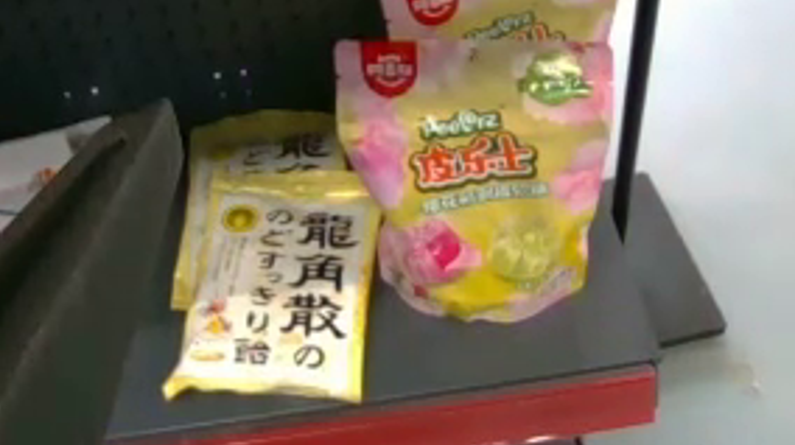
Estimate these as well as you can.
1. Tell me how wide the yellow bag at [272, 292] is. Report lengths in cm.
11.8 cm
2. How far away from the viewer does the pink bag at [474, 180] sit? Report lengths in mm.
595 mm
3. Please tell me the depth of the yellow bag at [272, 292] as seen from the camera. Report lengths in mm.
652 mm
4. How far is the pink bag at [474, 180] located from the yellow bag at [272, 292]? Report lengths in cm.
17.2 cm
